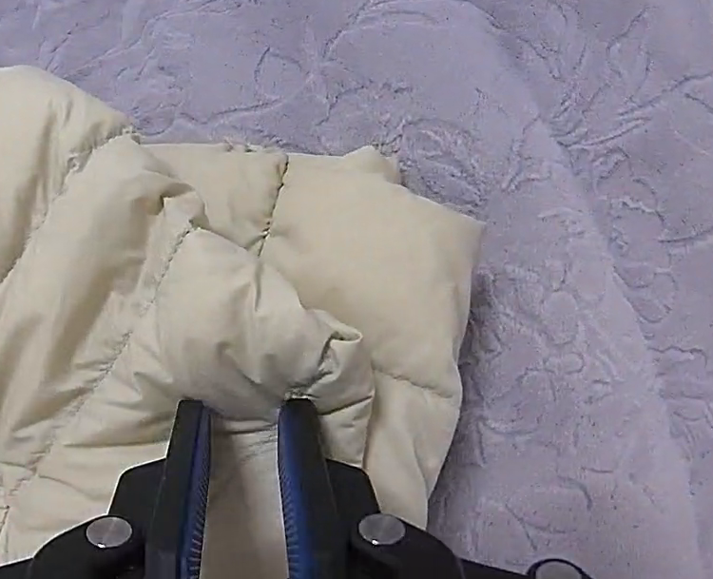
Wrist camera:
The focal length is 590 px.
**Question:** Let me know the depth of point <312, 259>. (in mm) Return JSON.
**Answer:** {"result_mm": 154}

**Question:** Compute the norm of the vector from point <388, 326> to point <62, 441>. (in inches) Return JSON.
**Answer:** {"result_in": 3.2}

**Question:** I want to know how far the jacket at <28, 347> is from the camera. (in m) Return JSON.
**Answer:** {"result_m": 0.113}

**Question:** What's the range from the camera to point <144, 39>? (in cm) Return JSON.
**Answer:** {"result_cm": 22.7}

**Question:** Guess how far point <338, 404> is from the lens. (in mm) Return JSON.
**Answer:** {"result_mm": 117}

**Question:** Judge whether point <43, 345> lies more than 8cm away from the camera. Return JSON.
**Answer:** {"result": true}

